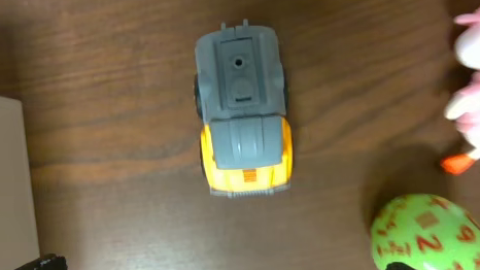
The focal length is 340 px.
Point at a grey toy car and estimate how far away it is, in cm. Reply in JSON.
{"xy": [240, 88], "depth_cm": 18.4}
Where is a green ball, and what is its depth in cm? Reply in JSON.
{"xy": [427, 235], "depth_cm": 18.9}
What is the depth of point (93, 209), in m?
0.261
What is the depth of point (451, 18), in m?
0.242
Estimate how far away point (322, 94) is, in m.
0.248
